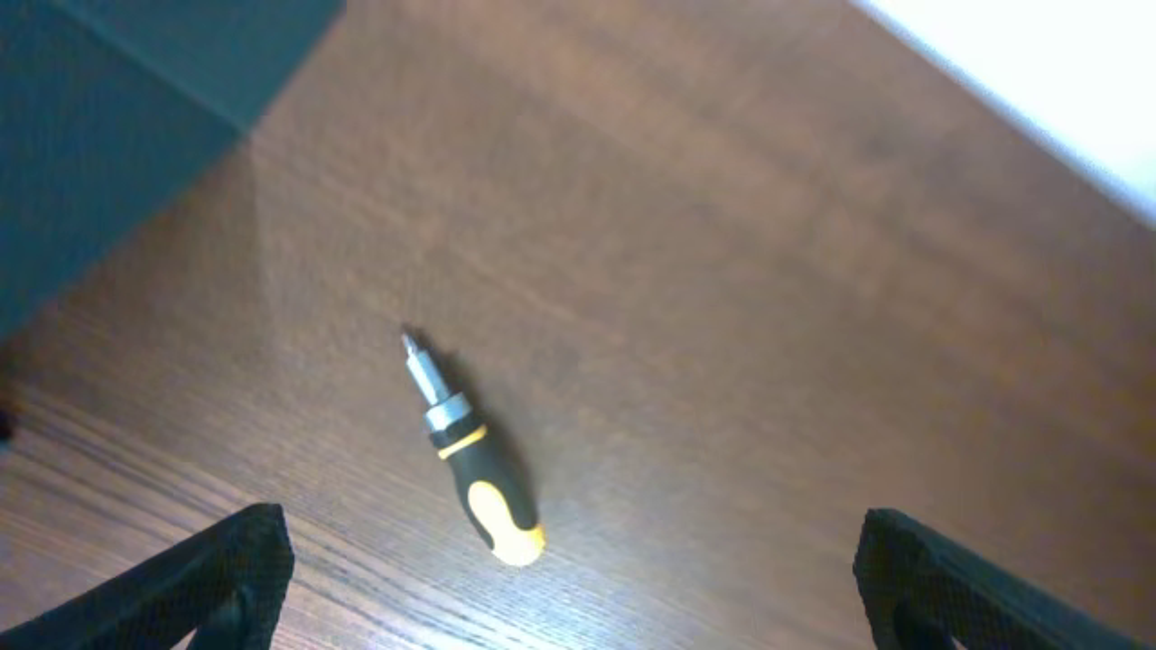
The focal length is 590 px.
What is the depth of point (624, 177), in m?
0.307
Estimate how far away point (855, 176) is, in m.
0.335
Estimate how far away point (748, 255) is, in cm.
32.2
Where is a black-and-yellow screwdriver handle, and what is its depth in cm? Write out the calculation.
Location: (492, 490)
Edge pixels: (453, 423), (530, 562)
Span in pixels = √((530 - 453)² + (562 - 423)²) = 159 px
Actual span ≈ 7.4 cm
Depth = focal length · actual span / span in pixels = 590 · 7.4 / 159 = 27.5 cm
